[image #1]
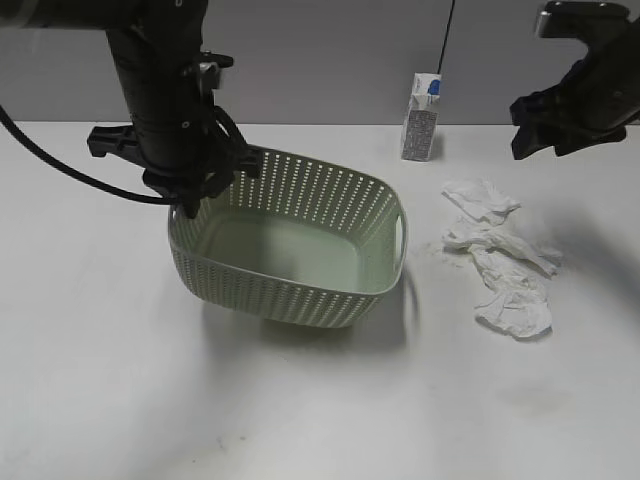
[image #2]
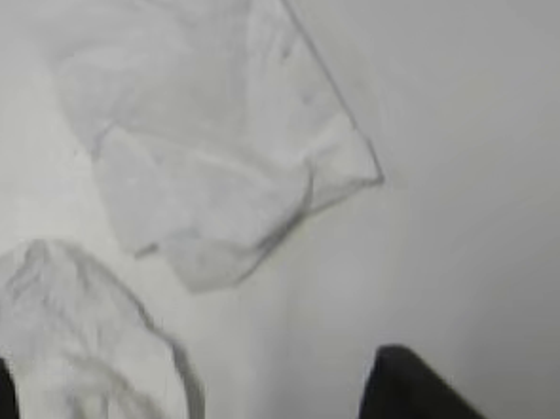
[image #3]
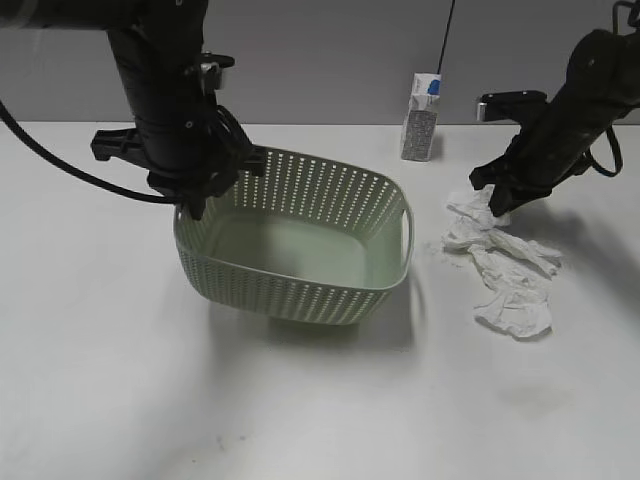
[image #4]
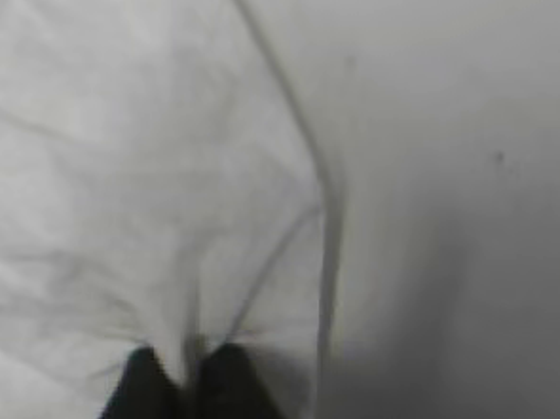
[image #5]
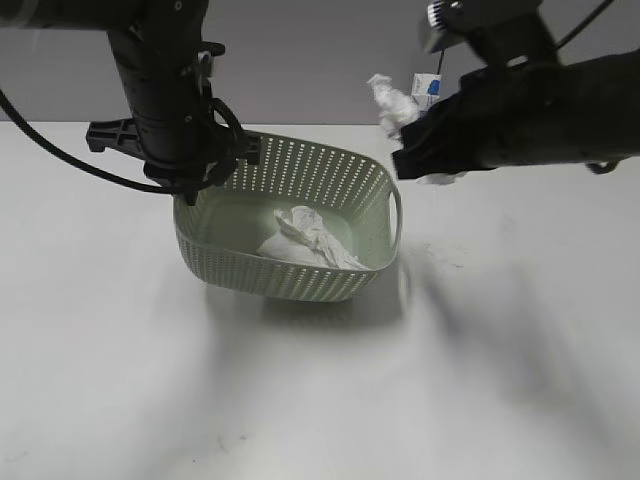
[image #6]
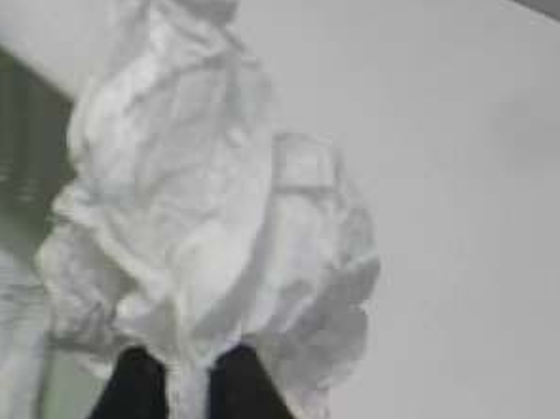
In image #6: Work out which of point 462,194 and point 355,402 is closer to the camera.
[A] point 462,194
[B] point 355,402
[B]
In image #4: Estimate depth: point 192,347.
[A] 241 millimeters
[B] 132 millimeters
[B]
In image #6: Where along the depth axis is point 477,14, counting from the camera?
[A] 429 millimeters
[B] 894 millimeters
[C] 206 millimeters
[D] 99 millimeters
[A]
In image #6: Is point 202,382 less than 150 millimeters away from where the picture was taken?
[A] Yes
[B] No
[A]
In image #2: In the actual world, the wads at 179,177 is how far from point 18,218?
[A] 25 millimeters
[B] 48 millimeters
[B]
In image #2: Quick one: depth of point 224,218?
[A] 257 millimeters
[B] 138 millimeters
[A]
